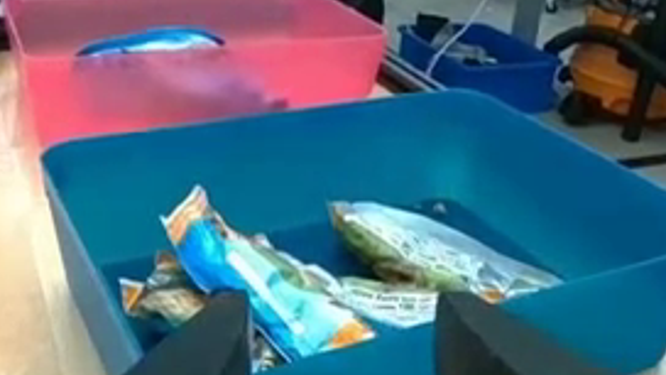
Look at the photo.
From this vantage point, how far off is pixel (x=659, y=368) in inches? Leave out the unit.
13.6
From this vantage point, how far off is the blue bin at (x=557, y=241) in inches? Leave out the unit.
15.9
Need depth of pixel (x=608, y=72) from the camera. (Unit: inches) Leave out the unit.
94.5
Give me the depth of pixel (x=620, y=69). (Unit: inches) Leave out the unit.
94.0
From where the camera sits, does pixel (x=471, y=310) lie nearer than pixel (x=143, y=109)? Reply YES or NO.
YES.
